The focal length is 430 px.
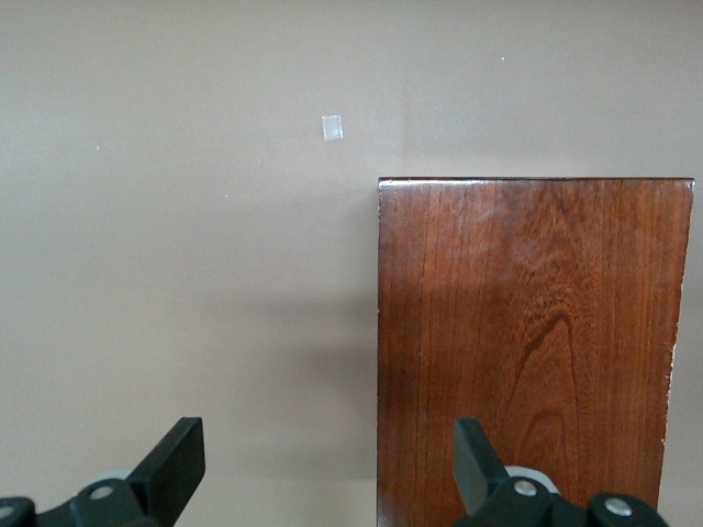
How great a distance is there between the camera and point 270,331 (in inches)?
23.34

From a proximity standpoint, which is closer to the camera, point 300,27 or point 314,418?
point 300,27

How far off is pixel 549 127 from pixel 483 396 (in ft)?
1.183

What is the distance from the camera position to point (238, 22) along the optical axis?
534 mm

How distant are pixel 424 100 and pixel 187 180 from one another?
328 mm

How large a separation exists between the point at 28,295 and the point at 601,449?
0.732m

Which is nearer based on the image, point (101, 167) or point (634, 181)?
point (634, 181)

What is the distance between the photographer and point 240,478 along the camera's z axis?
2.061ft

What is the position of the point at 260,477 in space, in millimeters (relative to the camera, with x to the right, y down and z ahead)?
(-139, 309, 627)

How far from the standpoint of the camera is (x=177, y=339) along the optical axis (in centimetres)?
60.1

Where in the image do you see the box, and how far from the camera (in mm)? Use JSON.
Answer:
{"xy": [539, 352], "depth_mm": 367}

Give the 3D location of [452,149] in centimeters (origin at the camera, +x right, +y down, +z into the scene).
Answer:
(12.5, -15.2, 54.7)

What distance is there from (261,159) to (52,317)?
38.1 cm

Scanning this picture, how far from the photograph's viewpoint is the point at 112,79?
0.551m

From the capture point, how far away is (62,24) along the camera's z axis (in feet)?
1.782

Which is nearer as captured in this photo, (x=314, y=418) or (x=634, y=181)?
(x=634, y=181)

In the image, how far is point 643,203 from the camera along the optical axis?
0.346 metres

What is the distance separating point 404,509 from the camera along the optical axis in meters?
0.394
